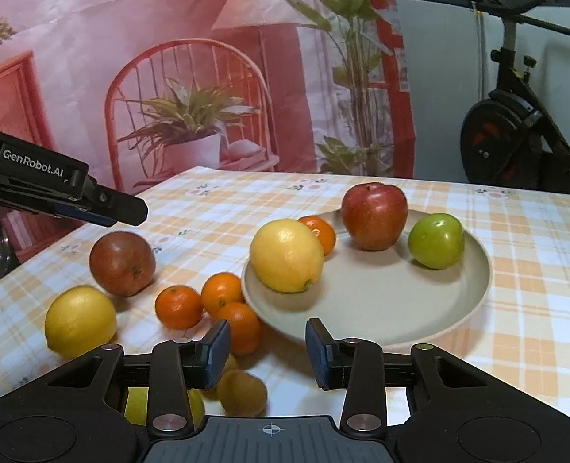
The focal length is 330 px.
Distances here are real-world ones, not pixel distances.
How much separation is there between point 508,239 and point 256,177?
42.4 cm

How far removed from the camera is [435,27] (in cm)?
120.5

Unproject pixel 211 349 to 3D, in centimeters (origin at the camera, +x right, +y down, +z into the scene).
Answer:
(-2.3, 3.7, 9.7)

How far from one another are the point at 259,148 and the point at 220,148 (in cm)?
10.6

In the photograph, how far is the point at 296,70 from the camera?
79.5 cm

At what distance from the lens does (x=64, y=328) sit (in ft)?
0.63

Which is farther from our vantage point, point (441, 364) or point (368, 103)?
point (368, 103)

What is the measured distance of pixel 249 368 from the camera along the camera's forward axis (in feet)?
0.66

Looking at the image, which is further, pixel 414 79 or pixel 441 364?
pixel 414 79

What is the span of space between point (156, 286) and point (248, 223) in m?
0.14

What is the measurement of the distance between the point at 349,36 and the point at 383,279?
824mm

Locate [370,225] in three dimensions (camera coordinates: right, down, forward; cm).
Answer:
(7.1, -0.5, 26.7)

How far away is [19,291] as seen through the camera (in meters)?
0.33

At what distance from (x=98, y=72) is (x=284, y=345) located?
707mm

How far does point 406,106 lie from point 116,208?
1010mm

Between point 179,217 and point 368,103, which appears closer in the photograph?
point 179,217

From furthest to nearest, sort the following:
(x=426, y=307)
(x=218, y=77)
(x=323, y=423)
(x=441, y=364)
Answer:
(x=218, y=77), (x=426, y=307), (x=441, y=364), (x=323, y=423)

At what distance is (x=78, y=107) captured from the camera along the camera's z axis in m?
0.60

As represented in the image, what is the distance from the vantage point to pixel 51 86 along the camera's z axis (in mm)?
546

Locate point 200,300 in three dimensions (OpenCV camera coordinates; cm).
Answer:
(-6.3, 5.2, 23.8)

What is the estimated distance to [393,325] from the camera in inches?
8.26

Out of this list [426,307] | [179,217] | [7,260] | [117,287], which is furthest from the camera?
[7,260]

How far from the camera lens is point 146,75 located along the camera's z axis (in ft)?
2.11
